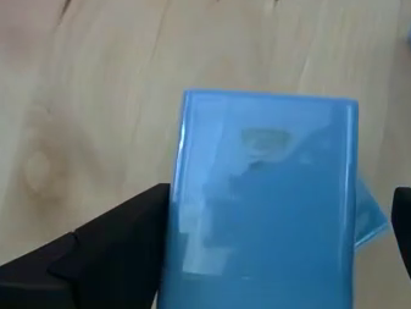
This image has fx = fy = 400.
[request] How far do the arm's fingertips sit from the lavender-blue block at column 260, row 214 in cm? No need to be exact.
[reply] 2
